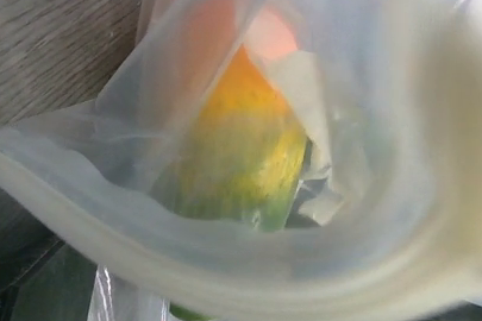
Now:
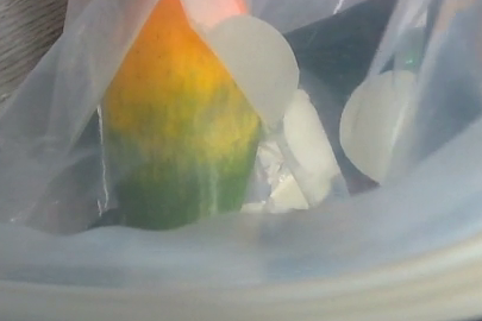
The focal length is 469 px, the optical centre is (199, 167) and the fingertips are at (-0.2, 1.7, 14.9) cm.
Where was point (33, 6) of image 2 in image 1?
[53, 49]
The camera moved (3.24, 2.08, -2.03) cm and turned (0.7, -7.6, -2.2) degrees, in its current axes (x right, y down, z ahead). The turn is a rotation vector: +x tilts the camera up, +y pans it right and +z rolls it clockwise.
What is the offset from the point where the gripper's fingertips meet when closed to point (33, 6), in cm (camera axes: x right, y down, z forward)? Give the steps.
In image 1: (53, 49)
Lens distortion: small
Corrected for the turn = (53, 49) rotated by (-0.7, 7.6, 2.2) degrees = (124, 54)
Disparity in x = 124 - 33 = 91 px
Pixels from centre = 124 - 199 = -75 px
Depth = (focal length * move right - pixels from centre * move ahead) / disparity = (469 * 3.24 - (-75) * (-2.03)) / 91 = (1519.56 - 152.25) / 91 = 1367.31 / 91 = 15.0 cm
Right of the camera = (x - centre x) * depth / focal length = (33 - 199) * 15.0 / 469 = -5.3 cm
Down from the camera = (y - centre y) * depth / focal length = (6 - 167) * 15.0 / 469 = -5.1 cm
From the fingertips = (right, down, depth) - fingertips = (-5.3, -5.1, 15.0) - (-0.2, 1.7, 14.9) = (-5.1, -6.8, 0.1) cm
Between the fingers? no
